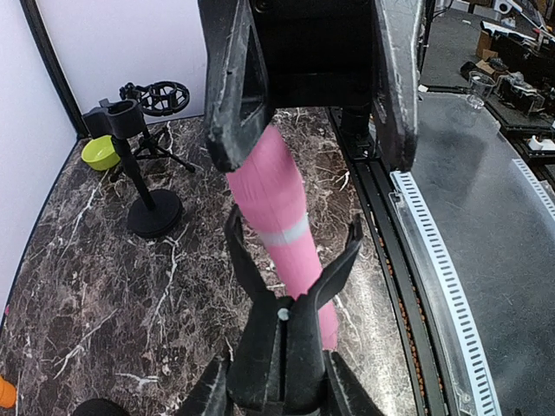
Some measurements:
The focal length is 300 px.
How far into the scene is the spot at pixel (409, 90), counting from the camera, in cm? Roughly is fine. Leave out the unit. 7
Please give distance of the spot at pixel (53, 332) from the spot at pixel (409, 90). (Unit: cm) Roughly is fine. Leave out the unit. 57
Camera-to-spot at pixel (53, 332) range, in cm? Roughly is fine. Leave out the unit. 38
How far away does the spot at pixel (466, 315) sit from the point where this was shot, in cm? Roughly is fine. Leave out the unit. 36
Quick sanity check: the spot at pixel (489, 37) more than 150 cm out from the camera? yes
Estimate how far from the lens the spot at pixel (224, 217) is. (Unit: cm) Roughly is fine. Leave out the unit. 52
